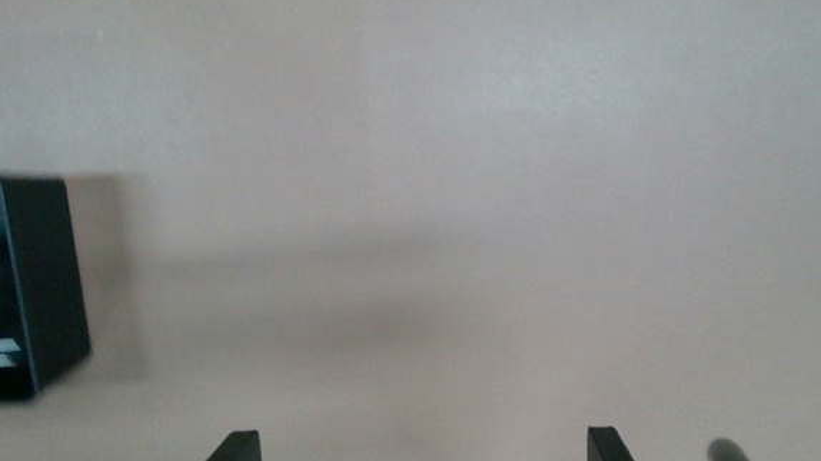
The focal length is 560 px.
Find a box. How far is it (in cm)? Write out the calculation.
Position in the image: (35, 284)
Edges: (45, 178), (45, 387)
Apparent size = 387 - 178 = 209 px
Real size: about 22.6 cm
Depth = focal length * real size / apparent size = 560 * 22.6 / 209 = 60.6 cm
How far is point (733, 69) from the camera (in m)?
0.616
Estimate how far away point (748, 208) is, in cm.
64.2
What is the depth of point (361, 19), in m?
0.610
